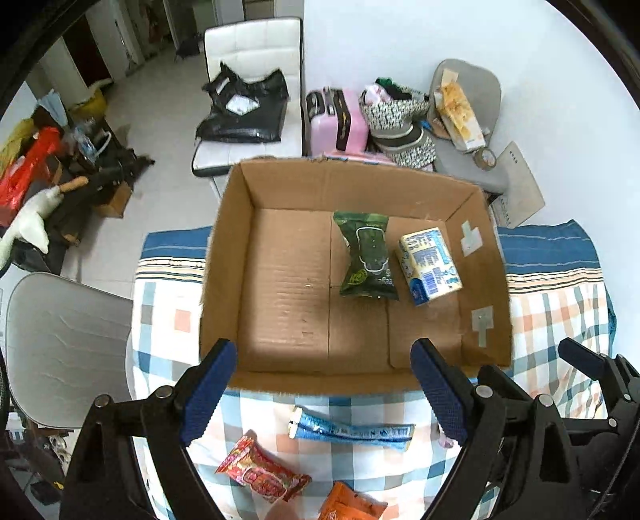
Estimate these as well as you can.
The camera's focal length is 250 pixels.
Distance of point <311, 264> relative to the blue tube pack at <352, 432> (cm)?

23.4 cm.

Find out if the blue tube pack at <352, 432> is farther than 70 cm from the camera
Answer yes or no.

No.

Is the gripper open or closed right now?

Open

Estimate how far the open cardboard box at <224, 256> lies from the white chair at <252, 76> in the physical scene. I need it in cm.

94.8 cm.

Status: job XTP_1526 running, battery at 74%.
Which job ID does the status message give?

The job ID is XTP_1526.

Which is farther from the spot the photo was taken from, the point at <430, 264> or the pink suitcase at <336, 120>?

The pink suitcase.

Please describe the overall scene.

A cardboard box with a green packet and a small blue and white carton in it sits on a table with a checked cloth. A blue tube and some red and orange packets lie in front of the box, between two black gripper arms. Chairs holding bags and other belongings stand around the table, and more clutter is piled on the left.

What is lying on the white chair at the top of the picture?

A black plastic bag

